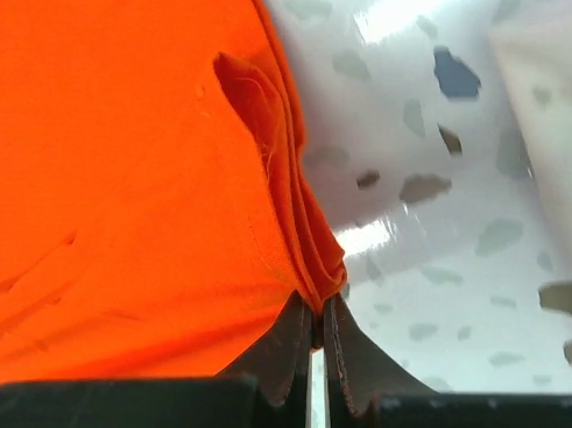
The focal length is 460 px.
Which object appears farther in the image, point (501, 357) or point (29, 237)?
point (29, 237)

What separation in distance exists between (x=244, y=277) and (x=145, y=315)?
0.195 feet

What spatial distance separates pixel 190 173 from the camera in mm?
204

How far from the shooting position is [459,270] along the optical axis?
188mm

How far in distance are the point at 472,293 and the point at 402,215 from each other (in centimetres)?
4.6

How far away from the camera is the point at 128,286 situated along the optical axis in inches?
8.95

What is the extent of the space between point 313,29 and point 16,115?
14.9cm

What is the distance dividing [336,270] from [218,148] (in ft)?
0.24

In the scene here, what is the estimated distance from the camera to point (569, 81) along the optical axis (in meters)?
0.11

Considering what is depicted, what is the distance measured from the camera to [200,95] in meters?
0.19

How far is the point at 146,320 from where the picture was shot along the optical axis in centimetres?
22.6

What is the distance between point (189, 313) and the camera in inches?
8.49

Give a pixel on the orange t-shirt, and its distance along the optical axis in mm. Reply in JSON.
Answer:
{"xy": [92, 168], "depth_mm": 223}

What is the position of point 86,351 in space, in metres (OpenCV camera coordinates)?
(-0.105, 0.073, 0.245)

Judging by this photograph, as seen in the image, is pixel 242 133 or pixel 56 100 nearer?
pixel 242 133

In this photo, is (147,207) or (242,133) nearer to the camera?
(242,133)

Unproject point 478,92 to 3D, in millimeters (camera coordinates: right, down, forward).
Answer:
(69, -44, 161)

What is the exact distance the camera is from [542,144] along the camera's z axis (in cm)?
12.5
